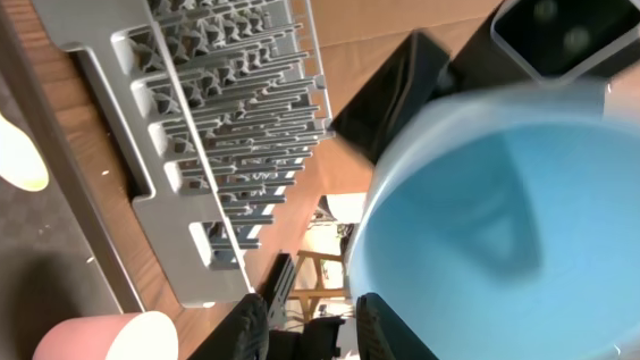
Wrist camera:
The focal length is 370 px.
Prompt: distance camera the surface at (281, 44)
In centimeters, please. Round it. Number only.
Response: 72

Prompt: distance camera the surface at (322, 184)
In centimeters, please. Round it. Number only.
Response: 106

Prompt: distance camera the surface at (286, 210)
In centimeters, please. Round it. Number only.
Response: 79

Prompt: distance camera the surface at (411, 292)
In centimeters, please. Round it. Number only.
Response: 12

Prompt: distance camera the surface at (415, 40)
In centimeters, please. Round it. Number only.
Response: 16

